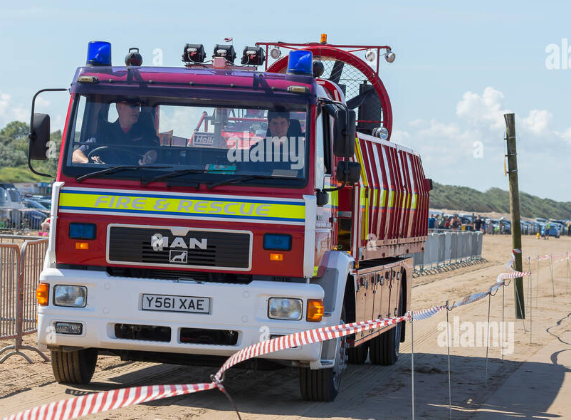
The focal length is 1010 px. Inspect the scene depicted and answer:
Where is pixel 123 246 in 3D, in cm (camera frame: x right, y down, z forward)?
(-145, 33, 907)

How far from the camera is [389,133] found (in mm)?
14329

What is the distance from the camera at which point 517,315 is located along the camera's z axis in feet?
69.5

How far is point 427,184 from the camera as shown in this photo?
15831 mm

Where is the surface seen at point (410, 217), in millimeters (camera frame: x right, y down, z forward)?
(1764, 104, 14358)

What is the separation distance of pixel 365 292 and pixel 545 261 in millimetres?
39198

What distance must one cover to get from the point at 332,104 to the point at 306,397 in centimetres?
288

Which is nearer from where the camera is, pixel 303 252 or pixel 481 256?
pixel 303 252

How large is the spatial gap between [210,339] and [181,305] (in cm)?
40

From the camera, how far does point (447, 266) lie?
3939 cm

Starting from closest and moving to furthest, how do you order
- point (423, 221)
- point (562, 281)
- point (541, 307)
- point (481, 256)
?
point (423, 221) → point (541, 307) → point (562, 281) → point (481, 256)

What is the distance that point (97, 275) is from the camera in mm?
9089

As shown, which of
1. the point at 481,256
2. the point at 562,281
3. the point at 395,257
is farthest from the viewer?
the point at 481,256

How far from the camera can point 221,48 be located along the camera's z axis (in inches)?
402

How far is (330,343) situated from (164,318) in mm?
1560

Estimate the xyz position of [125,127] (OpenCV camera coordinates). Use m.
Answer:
(-1.47, -0.76, 9.28)

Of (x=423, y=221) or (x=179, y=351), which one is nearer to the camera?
(x=179, y=351)

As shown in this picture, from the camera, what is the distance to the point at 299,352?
902 centimetres

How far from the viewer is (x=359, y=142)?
1121 cm

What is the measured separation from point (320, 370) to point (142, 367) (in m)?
2.79

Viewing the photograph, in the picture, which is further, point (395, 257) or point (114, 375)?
point (395, 257)

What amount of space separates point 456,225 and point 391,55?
6700 cm

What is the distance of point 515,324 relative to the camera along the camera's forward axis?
1986 cm
